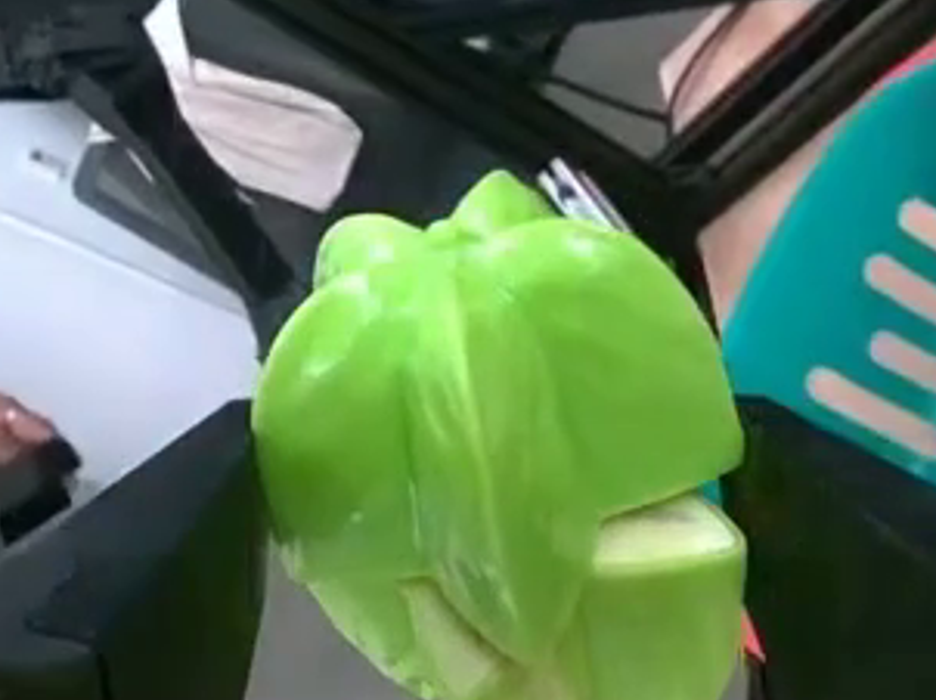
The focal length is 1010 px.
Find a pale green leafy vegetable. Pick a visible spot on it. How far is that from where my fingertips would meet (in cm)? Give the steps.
Where the fingertips would meet: pixel (508, 442), depth ≈ 10.9 cm
Pale green leafy vegetable: pixel (494, 472), depth ≈ 8.9 cm
Forward = object depth - fingertip depth = 8.9 - 10.9 = -2.0 cm
Right of the fingertips ≈ -0.3 cm
Down from the fingertips ≈ -0.1 cm
Straight-line distance = √(forward² + right² + down²) = √((-2.0)² + (-0.3)² + (-0.1)²) = 2.0 cm
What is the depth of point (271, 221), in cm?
188.2
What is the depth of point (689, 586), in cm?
9.6
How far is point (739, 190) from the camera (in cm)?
60.2
